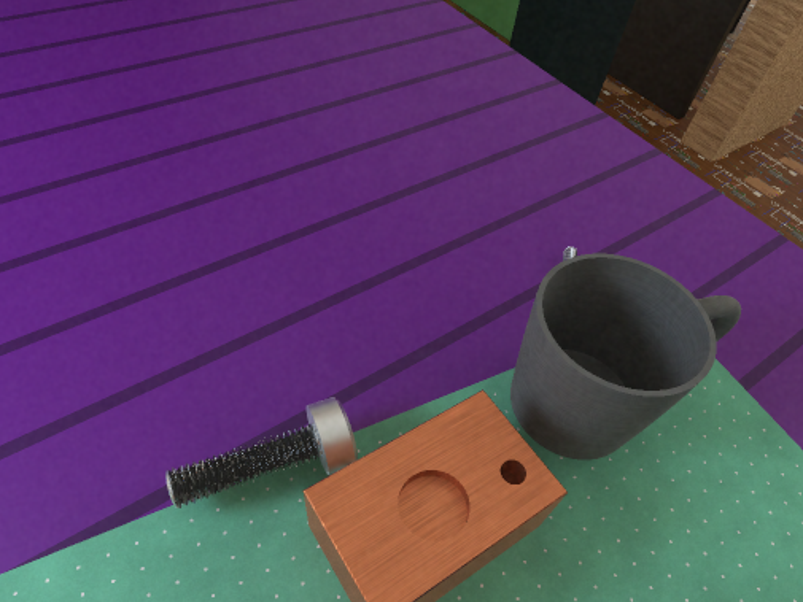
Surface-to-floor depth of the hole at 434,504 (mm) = 5
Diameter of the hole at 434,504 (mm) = 26
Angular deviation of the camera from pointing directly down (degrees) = 41
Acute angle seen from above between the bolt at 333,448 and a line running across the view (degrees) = 23
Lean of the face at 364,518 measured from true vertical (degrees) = 90
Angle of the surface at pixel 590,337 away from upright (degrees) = 6
